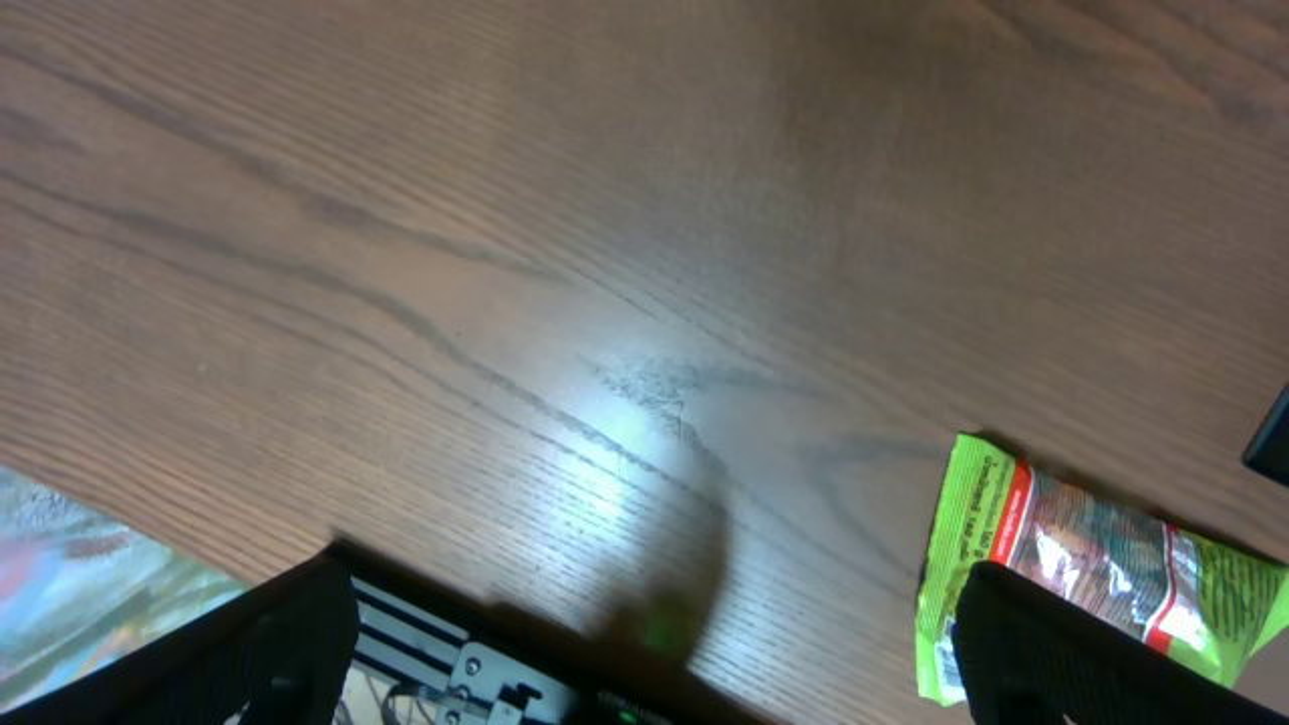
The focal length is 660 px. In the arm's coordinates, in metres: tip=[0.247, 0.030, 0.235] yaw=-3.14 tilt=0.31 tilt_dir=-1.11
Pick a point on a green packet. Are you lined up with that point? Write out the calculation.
Green packet: pixel (1193, 595)
Going straight down, the gripper lands at: (715, 344)
Error right in the image ≈ 0.218 m
Error up in the image ≈ -0.101 m
Image right, in the arm's axes = (cos(yaw), sin(yaw)) = (cos(-3.14), sin(-3.14)) = (-1.000, -0.002)
Image up, in the arm's axes = (-sin(yaw), cos(yaw)) = (0.002, -1.000)
Move = error right × image right + error up × image up = 0.218 × (-1.000, -0.002) + (-0.101) × (0.002, -1.000) = (-0.218, 0.101) m
Target = tip + move = (0.247, 0.030) + (-0.218, 0.101) = (0.029, 0.131) m
Distance to move = √((-0.218)² + 0.101²) = 0.240 m
Lined up (within 0.02 m)? 0.240 ≥ 0.02, so no
